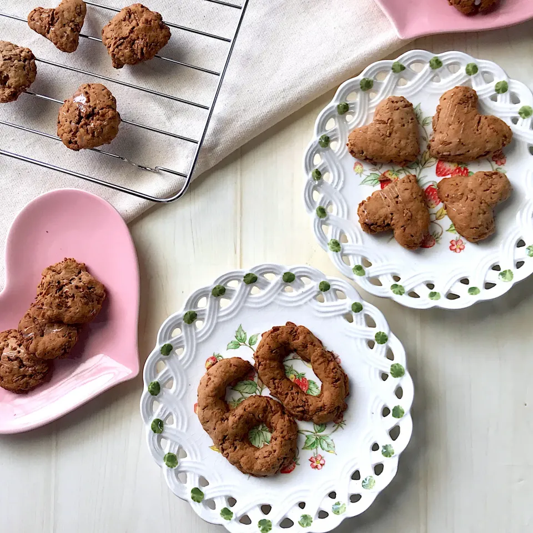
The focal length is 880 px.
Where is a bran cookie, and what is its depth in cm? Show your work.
Position in the image: (244, 421)
Edge pixels: (206, 371), (281, 469)
Apparent size = sqrt((281 - 206)**2 + (469 - 371)**2) = 123 px
Physical size ~ 8.8 cm
Distance = focal length * physical size / apparent size = 880 * 8.8 / 123 = 63.0 cm
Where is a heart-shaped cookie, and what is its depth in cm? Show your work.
Position in the image: (466, 129)
Edge pixels: (437, 111), (500, 149)
Apparent size = sqrt((500 - 437)**2 + (149 - 111)**2) = 74 px
Physical size ~ 5.3 cm
Distance = focal length * physical size / apparent size = 880 * 5.3 / 74 = 63.0 cm
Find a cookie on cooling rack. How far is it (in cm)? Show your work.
Position in the image: (135, 35)
Edge pixels: (107, 51), (162, 20)
Apparent size = sqrt((162 - 107)**2 + (51 - 20)**2) = 63 px
Physical size ~ 4.6 cm
Distance = focal length * physical size / apparent size = 880 * 4.6 / 63 = 64.3 cm
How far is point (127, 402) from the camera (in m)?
0.668
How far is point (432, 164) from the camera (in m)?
0.649
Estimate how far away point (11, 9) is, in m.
0.675
